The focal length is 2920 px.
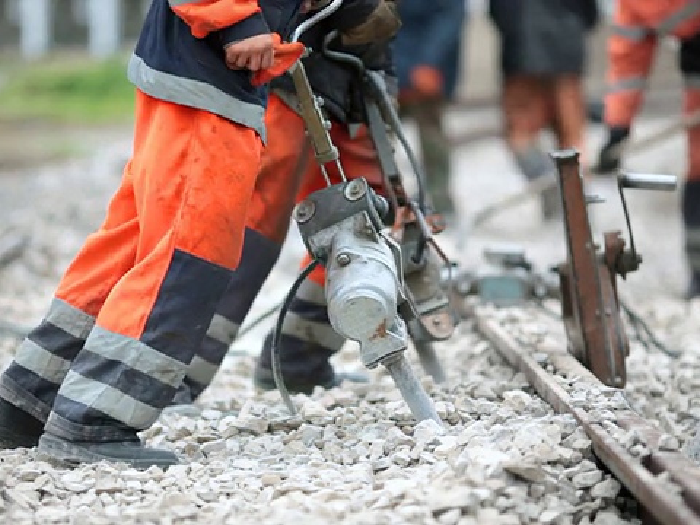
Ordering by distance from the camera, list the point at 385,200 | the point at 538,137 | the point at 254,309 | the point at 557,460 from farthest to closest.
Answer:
the point at 538,137, the point at 254,309, the point at 385,200, the point at 557,460

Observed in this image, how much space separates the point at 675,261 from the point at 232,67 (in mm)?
11038

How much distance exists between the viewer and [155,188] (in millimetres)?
7175

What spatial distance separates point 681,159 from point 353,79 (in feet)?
45.8

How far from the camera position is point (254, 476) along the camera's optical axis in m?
7.19

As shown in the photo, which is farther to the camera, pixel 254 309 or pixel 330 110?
pixel 254 309

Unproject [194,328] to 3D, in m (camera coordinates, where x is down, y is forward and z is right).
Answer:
(0.17, 7.28, -0.39)

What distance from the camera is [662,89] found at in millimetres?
28172

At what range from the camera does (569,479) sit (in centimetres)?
679

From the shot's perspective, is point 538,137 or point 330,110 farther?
point 538,137

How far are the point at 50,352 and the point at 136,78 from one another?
32.5 inches

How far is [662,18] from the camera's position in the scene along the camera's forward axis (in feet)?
44.6

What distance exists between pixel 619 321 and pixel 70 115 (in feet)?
87.8

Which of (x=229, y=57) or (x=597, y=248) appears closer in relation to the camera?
(x=229, y=57)

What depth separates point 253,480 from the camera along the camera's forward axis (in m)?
7.09

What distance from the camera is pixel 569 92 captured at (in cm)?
1842

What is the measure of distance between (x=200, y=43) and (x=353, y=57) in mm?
1629

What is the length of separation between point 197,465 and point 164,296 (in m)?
0.51

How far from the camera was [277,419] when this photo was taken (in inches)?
329

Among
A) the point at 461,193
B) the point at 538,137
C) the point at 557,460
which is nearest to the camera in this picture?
the point at 557,460

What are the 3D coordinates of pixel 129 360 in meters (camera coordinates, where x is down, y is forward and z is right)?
(0.24, 7.17, -0.54)

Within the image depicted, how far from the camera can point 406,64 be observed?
1888 centimetres

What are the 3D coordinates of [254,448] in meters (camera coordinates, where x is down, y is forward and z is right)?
(0.50, 7.89, -0.26)
